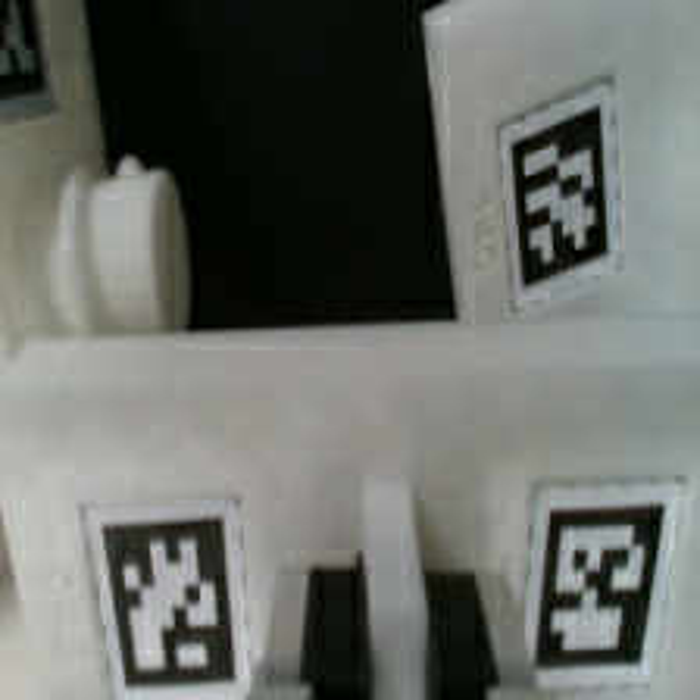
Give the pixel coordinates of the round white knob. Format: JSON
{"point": [120, 245]}
